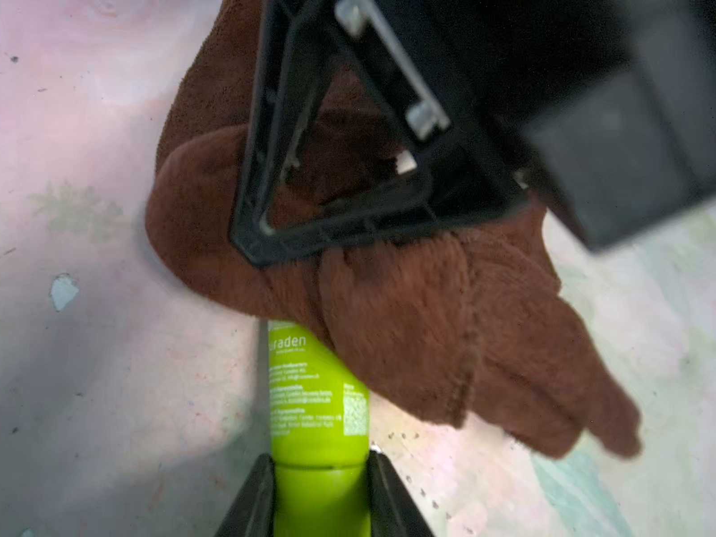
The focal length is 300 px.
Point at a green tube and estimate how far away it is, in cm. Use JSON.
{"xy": [320, 399], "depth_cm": 8.3}
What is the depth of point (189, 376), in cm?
10.6
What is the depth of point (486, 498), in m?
0.107
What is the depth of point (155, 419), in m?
0.102
